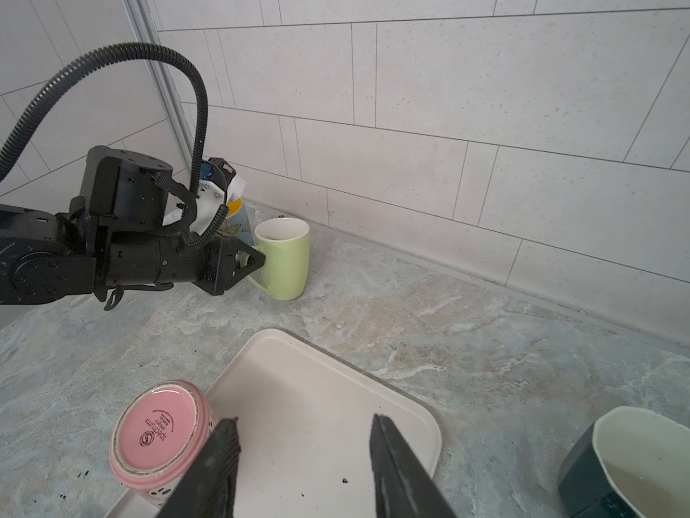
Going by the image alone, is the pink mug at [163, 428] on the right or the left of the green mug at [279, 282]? Left.
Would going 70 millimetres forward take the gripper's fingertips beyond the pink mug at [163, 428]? No.
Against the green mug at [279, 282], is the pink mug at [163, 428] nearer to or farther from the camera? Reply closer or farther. Closer.
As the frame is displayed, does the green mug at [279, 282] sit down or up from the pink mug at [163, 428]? Up.
